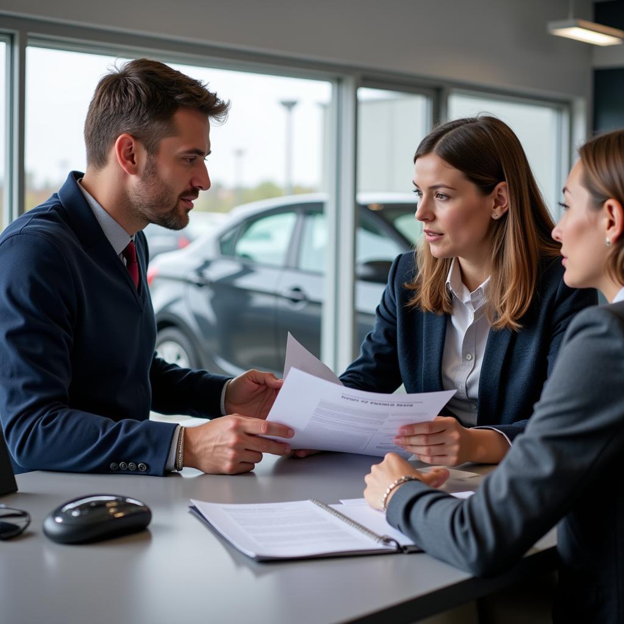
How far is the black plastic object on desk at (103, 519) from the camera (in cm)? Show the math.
Endpoints: (43, 531), (150, 508)
Physical size ≈ 15.5 cm
Size in pixels = √((150 − 43)² + (531 − 508)²) = 109 px
Focal length ≈ 830 px
Depth = focal length × physical size / size in pixels = 830 × 15.5 / 109 = 118.0 cm
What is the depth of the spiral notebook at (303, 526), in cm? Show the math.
Endpoints: (191, 501), (417, 550)
Physical size ≈ 34.0 cm
Size in pixels = √((417 − 191)² + (550 − 501)²) = 231 px
Depth = focal length × physical size / size in pixels = 830 × 34.0 / 231 = 122.2 cm
